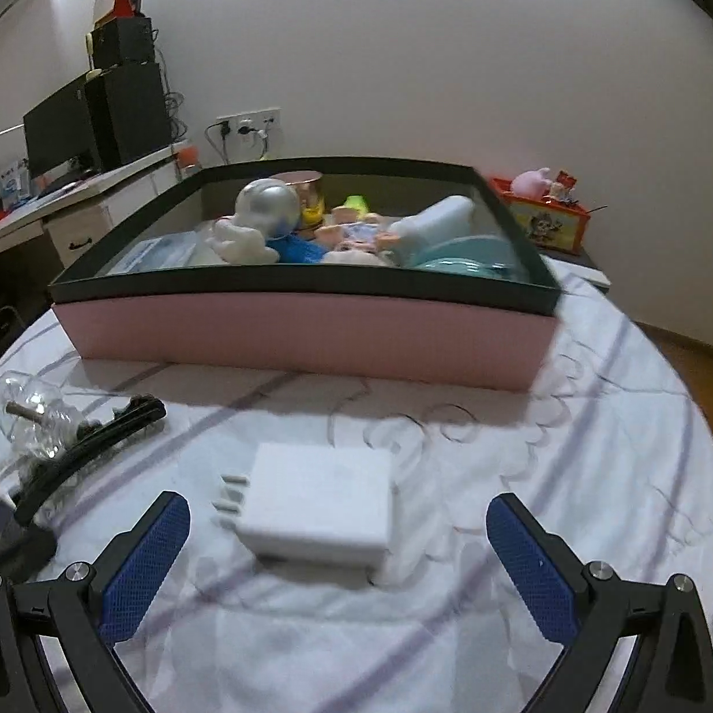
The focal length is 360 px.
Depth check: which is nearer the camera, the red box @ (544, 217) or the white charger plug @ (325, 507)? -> the white charger plug
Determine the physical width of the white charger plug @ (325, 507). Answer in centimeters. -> approx. 5 cm
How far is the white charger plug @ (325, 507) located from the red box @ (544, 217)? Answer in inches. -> approx. 45 in
